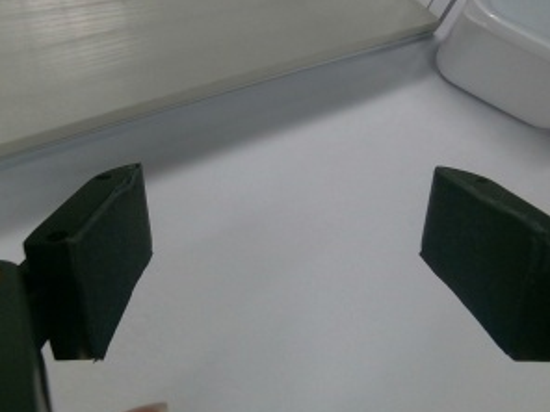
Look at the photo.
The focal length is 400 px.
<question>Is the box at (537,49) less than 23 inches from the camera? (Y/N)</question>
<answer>Y</answer>
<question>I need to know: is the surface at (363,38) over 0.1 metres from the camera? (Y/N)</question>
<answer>Y</answer>
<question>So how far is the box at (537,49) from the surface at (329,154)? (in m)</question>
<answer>The distance is about 0.170 metres.</answer>
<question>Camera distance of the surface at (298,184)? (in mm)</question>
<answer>The surface at (298,184) sits about 249 millimetres away.</answer>
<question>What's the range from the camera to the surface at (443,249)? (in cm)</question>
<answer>Somewhere near 10.3 centimetres.</answer>
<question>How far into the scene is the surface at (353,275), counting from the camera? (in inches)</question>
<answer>Maybe 8.8 inches.</answer>
